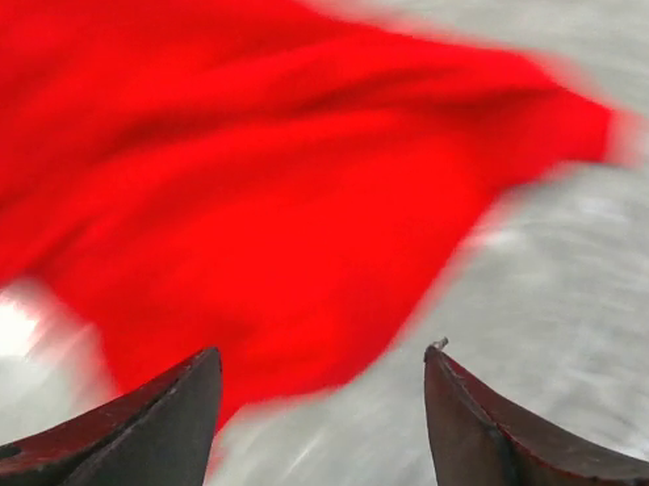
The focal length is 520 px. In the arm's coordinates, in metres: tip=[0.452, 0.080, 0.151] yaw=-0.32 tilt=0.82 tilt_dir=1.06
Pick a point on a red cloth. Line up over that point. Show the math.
Red cloth: at (242, 171)
Going straight down, the gripper lands at: (282, 311)
Offset right in the picture ≈ -0.020 m
Offset up in the picture ≈ 0.076 m
Picture right, in the arm's axes = (cos(yaw), sin(yaw)) = (cos(-0.32), sin(-0.32)) = (0.949, -0.315)
Picture up, in the arm's axes = (-sin(yaw), cos(yaw)) = (0.315, 0.949)
Move = offset right × picture right + offset up × picture up = -0.020 × (0.949, -0.315) + 0.076 × (0.315, 0.949) = (0.005, 0.078) m
Target = tip + move = (0.452, 0.080) + (0.005, 0.078) = (0.457, 0.158) m
Length of the move = √(0.005² + 0.078²) = 0.078 m
Lined up to begin with (within 0.02 m)? 0.078 ≥ 0.02, so no
